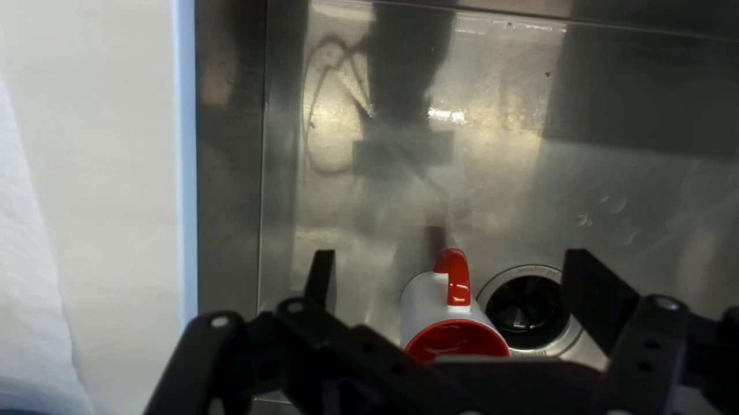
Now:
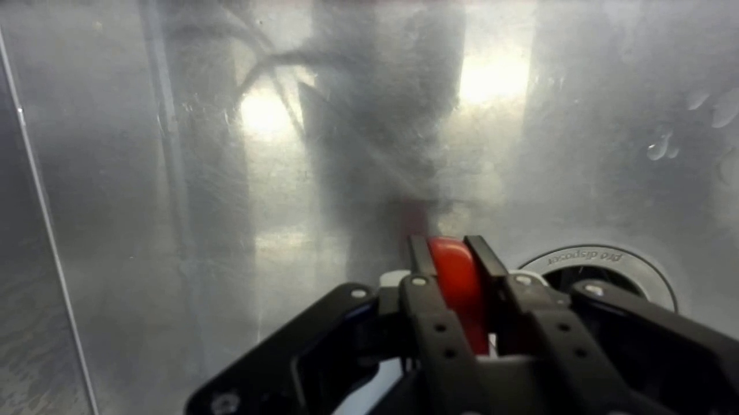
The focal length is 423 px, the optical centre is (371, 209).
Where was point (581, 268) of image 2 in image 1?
[539, 278]
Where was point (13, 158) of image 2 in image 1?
[256, 180]
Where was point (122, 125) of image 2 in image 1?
[310, 170]
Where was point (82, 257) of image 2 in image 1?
[272, 233]
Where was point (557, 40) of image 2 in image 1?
[535, 159]
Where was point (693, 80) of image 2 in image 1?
[602, 187]
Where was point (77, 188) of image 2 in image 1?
[279, 198]
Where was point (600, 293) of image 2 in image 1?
on the gripper
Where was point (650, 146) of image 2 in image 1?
[578, 217]
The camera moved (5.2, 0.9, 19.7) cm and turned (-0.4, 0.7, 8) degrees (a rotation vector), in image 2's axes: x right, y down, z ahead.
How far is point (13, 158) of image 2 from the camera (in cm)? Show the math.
In image 1: (256, 180)
Lens distortion: small
Without the rotation = (256, 180) rotated by (0.4, -0.7, -8) degrees = (247, 194)
Disparity in x = 247 − 13 = 234 px
Pixels from centre = 247 − 371 = -124 px
Depth = (focal length × move right − pixels from centre × move ahead) / disparity = (423 × 5.2 − (-124) × 19.7) / 234 = (2199.6 − (-2442.8)) / 234 = 4642.4 / 234 = 19.8 cm
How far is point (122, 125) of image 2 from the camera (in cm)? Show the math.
In image 1: (310, 170)
Lens distortion: small
Without the rotation = (310, 170) rotated by (0.4, -0.7, -8) degrees = (300, 176)
Disparity in x = 300 − 122 = 178 px
Pixels from centre = 300 − 371 = -71 px
Depth = (focal length × move right − pixels from centre × move ahead) / disparity = (423 × 5.2 − (-71) × 19.7) / 178 = (2199.6 − (-1398.7)) / 178 = 3598.3 / 178 = 20.2 cm
